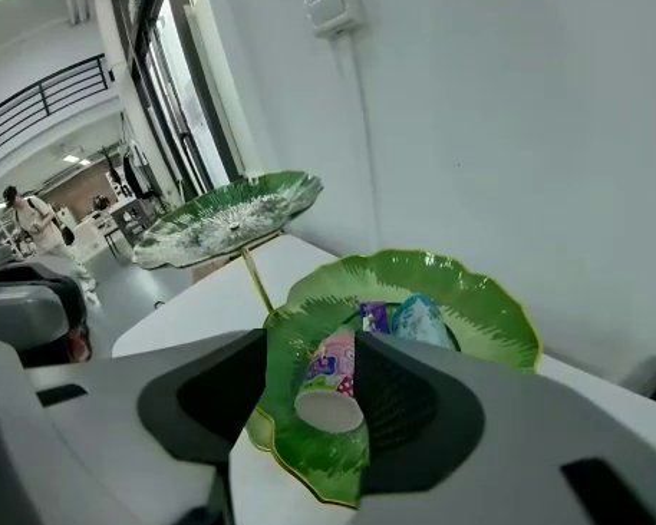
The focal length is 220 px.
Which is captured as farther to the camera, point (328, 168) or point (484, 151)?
point (328, 168)

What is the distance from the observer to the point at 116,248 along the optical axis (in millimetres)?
2864

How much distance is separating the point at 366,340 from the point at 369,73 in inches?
16.20

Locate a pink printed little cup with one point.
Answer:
[332,373]

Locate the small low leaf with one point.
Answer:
(315, 464)

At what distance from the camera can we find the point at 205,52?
0.86 m

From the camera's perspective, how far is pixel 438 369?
0.07 metres

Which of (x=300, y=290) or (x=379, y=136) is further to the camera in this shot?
(x=379, y=136)

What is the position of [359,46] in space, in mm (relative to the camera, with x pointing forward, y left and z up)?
(261, -64, 365)

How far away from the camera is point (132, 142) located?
2.37 meters

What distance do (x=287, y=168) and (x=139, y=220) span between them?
3.43 metres

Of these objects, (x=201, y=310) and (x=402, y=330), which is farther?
(x=201, y=310)

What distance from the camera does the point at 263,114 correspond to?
19.07 inches

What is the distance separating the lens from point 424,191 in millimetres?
378

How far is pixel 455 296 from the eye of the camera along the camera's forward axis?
0.18 metres

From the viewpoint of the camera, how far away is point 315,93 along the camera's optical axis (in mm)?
373

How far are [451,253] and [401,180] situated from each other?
180 mm

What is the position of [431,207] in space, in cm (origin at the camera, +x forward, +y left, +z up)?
(38.7, -20.0, 10.1)

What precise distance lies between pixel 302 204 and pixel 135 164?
422.6 cm
